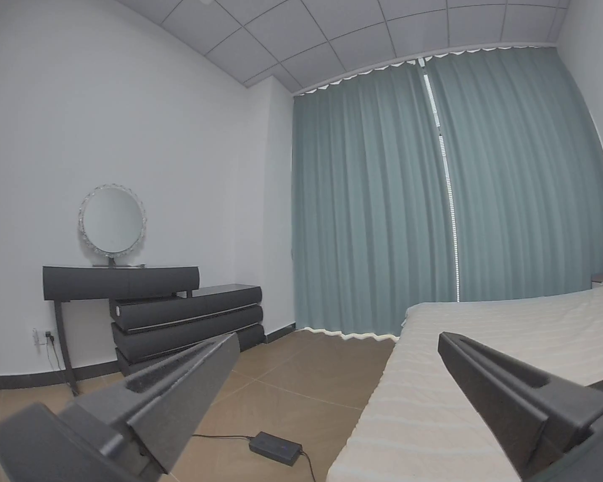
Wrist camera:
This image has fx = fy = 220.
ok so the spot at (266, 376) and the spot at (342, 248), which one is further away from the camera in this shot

spot at (342, 248)

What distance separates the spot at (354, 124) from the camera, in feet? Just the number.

6.9

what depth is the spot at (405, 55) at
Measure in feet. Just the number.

5.6

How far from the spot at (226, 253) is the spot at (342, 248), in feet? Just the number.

3.8

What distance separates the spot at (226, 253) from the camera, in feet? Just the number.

7.2

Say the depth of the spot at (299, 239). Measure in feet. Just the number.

7.9

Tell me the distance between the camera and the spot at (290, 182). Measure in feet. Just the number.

8.2

